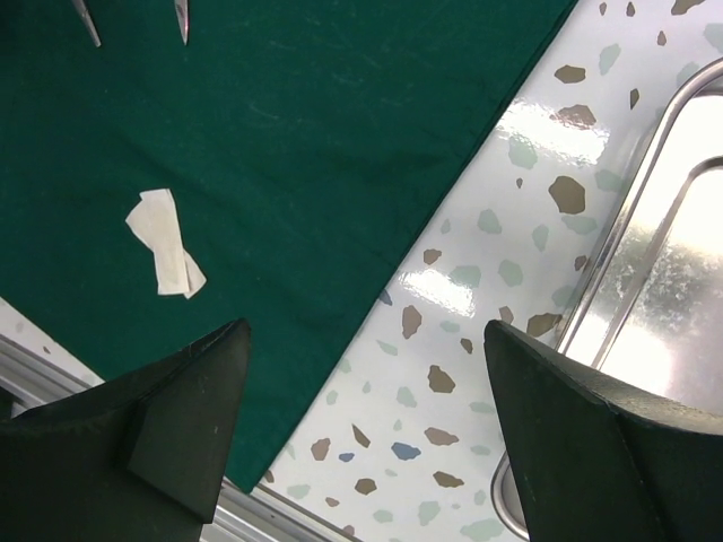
[request] If the scissors at (182,25) were pushed directly away from the centre of the photo, which way would it move in the image, right or left?
[reply] Left.
[request] Which way should the camera turn, right or left, for the tray at (644,321) to still be visible after whatever is at the centre of the current view has left the frame?
[reply] Right.
[request] If someone blew on the scissors at (182,25) from the side facing away from the middle of the photo, which way would it drift in the image, left or right?
[reply] Right.
[request] In a coordinate system for this image where y increases upward, would the scissors at (182,25) get a lower y value than the green drape at (310,129)?
[reply] No.
